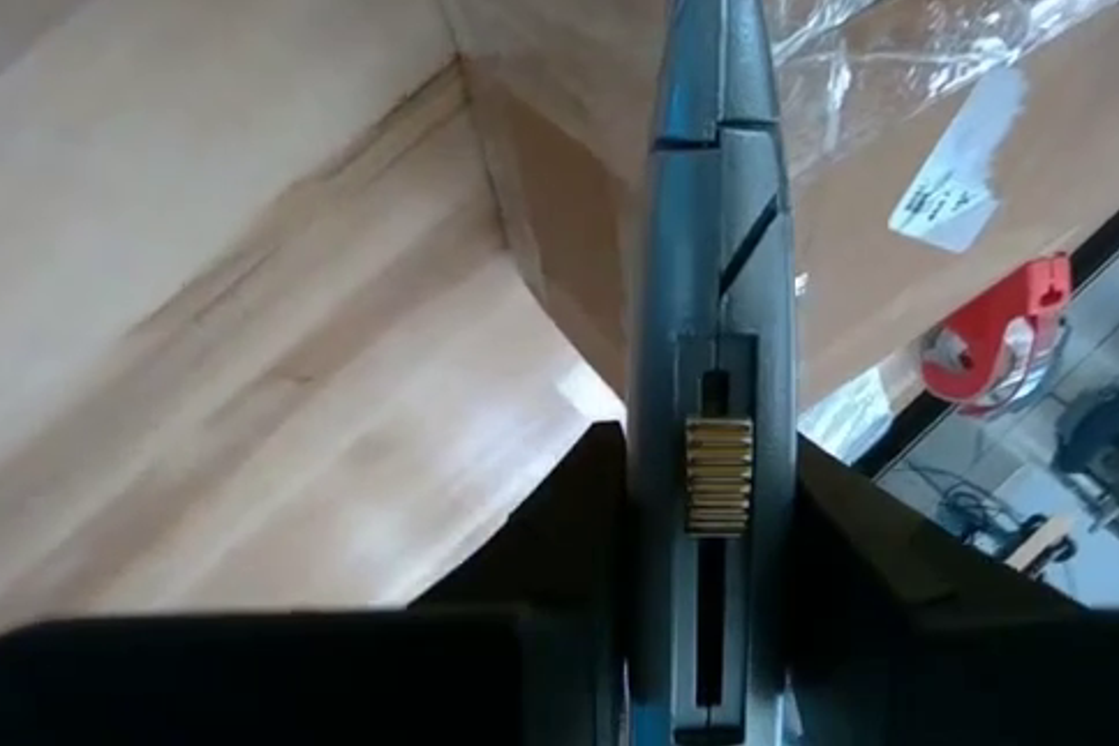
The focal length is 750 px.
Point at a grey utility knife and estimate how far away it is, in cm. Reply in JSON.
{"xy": [710, 195], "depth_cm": 7.8}
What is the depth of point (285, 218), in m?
0.17
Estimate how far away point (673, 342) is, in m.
0.08
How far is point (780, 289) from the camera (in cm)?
7.9
